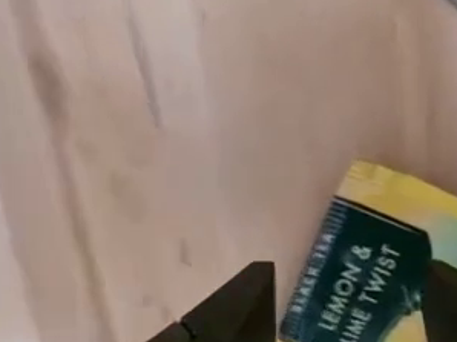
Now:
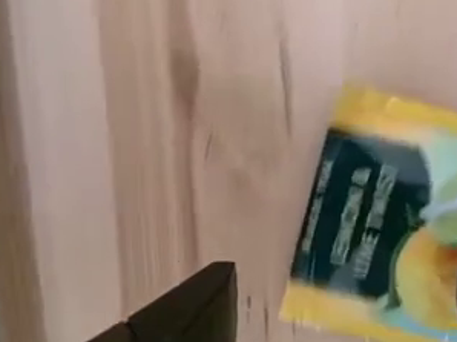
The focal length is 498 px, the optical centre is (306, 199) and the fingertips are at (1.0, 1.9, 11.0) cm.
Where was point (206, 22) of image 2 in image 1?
[58, 28]
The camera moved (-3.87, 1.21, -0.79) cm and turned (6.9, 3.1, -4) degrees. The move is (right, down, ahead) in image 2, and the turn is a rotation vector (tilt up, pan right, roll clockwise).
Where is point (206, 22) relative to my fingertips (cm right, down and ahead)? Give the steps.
Same point in image 1: (58, 28)
Lens distortion: small
With the camera's turn undone = (58, 28) rotated by (-6.9, -3.1, 4) degrees = (44, 71)
Shift in x = 44 - 206 = -162 px
Pixels from centre = 44 - 306 = -262 px
Depth = (focal length * move right - pixels from centre * move ahead) / shift = (498 * (-3.87) - (-262) * (-0.79)) / (-162) = (-1927.26 - 206.98) / (-162) = -2134.24 / (-162) = 13.2 cm
Right of the camera = (x - centre x) * depth / focal length = (206 - 306) * 13.2 / 498 = -2.7 cm
Down from the camera = (y - centre y) * depth / focal length = (22 - 199) * 13.2 / 498 = -4.7 cm
Offset = (right, down, depth) - fingertips = (-2.7, -4.7, 13.2) - (1.0, 1.9, 11.0) = (-3.7, -6.6, 2.2) cm
Between the fingers? no
